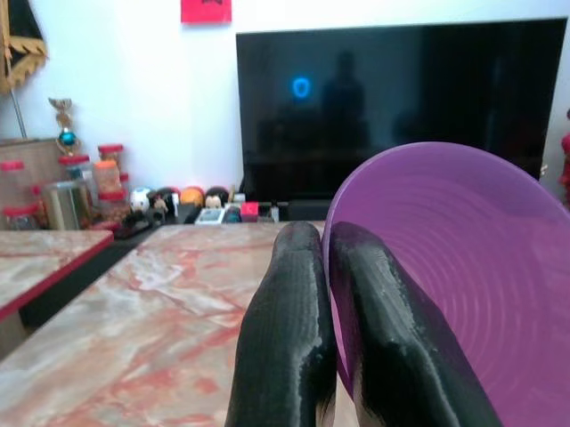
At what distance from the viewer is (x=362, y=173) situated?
101mm

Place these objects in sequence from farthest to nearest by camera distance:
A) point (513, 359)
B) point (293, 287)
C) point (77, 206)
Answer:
point (77, 206) > point (513, 359) > point (293, 287)

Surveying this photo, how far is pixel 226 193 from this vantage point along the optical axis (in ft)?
4.67

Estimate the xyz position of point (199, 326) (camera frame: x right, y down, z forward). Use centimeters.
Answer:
(-10.5, 14.6, 44.9)

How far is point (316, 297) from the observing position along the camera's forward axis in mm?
63

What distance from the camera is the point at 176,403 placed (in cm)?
33.1

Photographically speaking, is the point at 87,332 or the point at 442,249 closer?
the point at 442,249

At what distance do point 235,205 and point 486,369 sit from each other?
1.26 m

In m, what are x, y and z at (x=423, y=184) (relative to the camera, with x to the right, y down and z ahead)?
(0.049, -0.009, 0.125)

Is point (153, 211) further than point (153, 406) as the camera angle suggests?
Yes

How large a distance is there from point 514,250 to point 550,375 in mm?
38

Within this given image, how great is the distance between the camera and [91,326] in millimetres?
460

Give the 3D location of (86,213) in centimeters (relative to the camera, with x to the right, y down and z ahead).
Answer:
(-69.4, 1.2, 126.4)

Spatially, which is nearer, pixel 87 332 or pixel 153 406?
pixel 153 406

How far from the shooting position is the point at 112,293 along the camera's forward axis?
1.781 feet

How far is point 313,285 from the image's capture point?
6.6 centimetres

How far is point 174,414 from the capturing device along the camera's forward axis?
31.9 centimetres

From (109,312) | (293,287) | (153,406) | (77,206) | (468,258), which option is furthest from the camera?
(77,206)

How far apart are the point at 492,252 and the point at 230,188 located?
1397 millimetres

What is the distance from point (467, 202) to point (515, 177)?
0.058 ft

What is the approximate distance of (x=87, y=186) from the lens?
4.233 ft

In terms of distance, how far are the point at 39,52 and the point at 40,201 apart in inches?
23.21

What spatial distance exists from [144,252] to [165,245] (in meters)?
0.05
